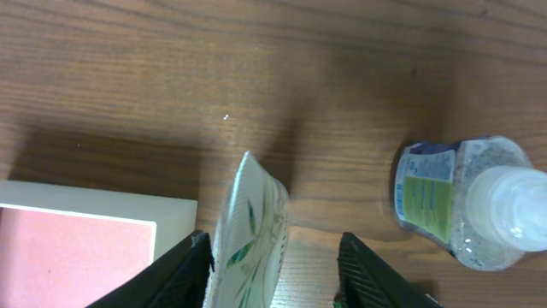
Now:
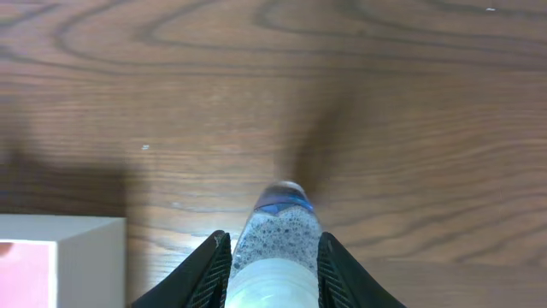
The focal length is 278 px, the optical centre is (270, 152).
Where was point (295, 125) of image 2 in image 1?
[406, 107]
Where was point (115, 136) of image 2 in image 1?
[191, 101]
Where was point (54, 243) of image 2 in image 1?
[154, 223]
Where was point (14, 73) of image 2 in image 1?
[68, 14]
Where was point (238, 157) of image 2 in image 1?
[338, 138]
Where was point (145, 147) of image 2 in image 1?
[227, 118]
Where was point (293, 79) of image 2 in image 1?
[407, 56]
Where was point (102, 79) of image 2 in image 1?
[179, 32]
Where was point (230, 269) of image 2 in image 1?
on the gripper
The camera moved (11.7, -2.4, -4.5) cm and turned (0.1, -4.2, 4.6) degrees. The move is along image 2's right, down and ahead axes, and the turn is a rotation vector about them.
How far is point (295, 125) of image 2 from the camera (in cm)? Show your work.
Match in image 1: (406, 107)
Lens distortion: small
Corrected for the turn = (406, 107) rotated by (-0.1, 4.2, -4.6) degrees = (428, 94)
Shift in x = 428 − 295 = 133 px
Pixels from centre = 428 − 270 = 158 px
Depth = (focal length × move right − pixels from centre × move ahead) ÷ shift = (278 × 11.7 − 158 × (-4.5)) ÷ 133 = (3252.6 − (-711)) ÷ 133 = 3963.6 ÷ 133 = 29.8 cm
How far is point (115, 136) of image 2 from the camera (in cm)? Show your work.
Match in image 1: (191, 101)
Lens distortion: small
Corrected for the turn = (191, 101) rotated by (-0.1, 4.2, -4.6) degrees = (209, 108)
Shift in x = 209 − 115 = 94 px
Pixels from centre = 209 − 270 = -61 px
Depth = (focal length × move right − pixels from centre × move ahead) ÷ shift = (278 × 11.7 − (-61) × (-4.5)) ÷ 94 = (3252.6 − 274.5) ÷ 94 = 2978.1 ÷ 94 = 31.7 cm
